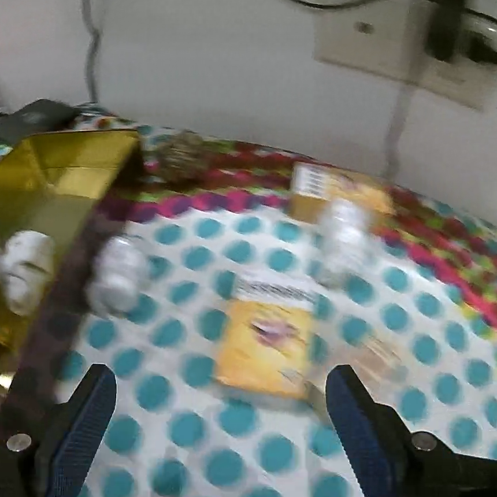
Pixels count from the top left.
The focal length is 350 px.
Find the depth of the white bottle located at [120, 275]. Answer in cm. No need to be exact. The camera is 24 cm from the white bottle located at [120, 275].
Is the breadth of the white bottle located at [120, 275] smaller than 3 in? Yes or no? Yes.
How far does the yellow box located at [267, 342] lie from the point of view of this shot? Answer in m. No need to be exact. I'd estimate 0.21 m.
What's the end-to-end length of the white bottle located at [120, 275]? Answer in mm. I make the white bottle located at [120, 275] about 61 mm.
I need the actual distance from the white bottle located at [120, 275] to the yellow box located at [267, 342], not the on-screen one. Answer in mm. Roughly 111 mm in a straight line.
